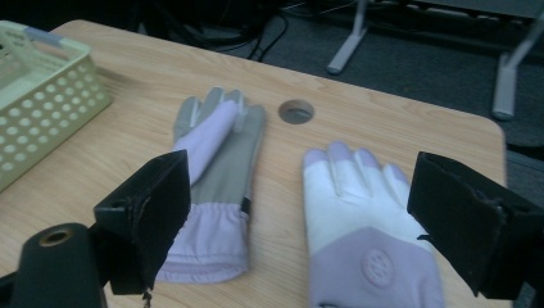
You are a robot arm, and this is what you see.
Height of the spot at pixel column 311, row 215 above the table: 28 mm
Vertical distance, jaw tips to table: 172 mm
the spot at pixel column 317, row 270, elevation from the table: 28 mm
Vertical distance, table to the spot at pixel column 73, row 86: 56 mm
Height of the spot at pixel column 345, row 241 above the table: 38 mm
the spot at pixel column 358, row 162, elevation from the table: 27 mm
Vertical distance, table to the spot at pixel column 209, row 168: 22 mm
